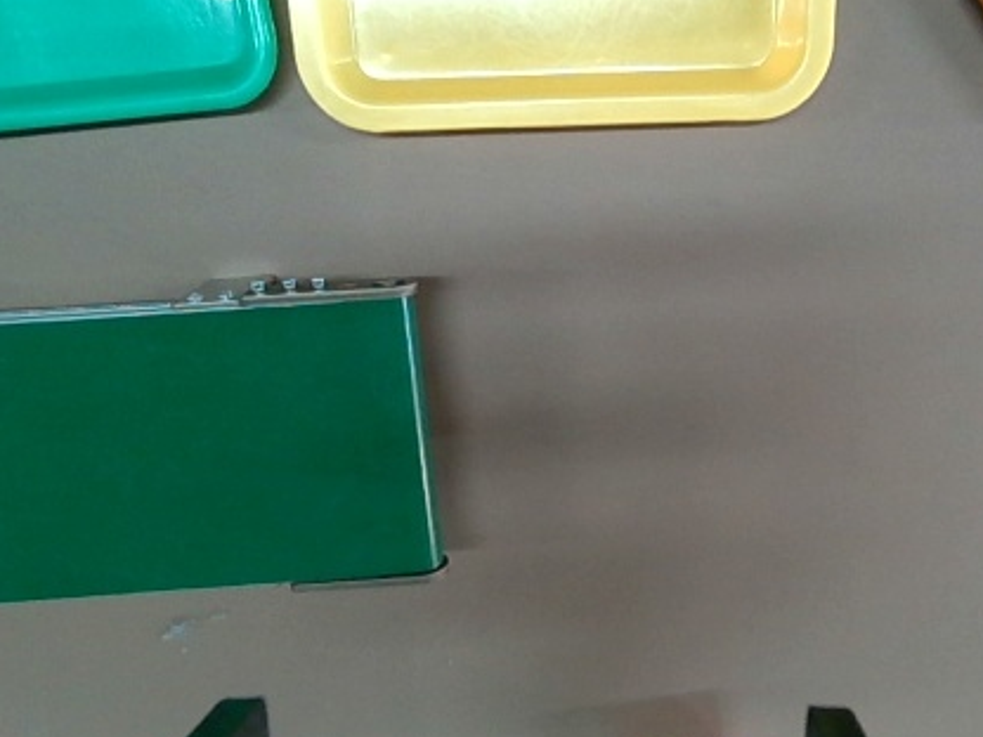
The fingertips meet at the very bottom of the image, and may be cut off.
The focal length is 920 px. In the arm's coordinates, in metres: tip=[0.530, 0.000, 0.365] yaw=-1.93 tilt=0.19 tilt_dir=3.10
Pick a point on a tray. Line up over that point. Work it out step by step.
Tray: at (454, 24)
Spot straight below the gripper: (541, 313)
Offset right in the picture ≈ -0.040 m
Offset up in the picture ≈ 0.153 m
Picture right, in the arm's axes = (cos(yaw), sin(yaw)) = (cos(-1.93), sin(-1.93)) = (-0.352, -0.936)
Picture up, in the arm's axes = (-sin(yaw), cos(yaw)) = (0.936, -0.352)
Move = offset right · picture right + offset up · picture up = -0.040 · (-0.352, -0.936) + 0.153 · (0.936, -0.352) = (0.157, -0.016) m
Goal = tip + move = (0.530, 0.000) + (0.157, -0.016) = (0.687, -0.016) m
Length of the move = √(0.157² + (-0.016)²) = 0.158 m
Lined up to begin with (within 0.02 m)? 0.158 ≥ 0.02, so no
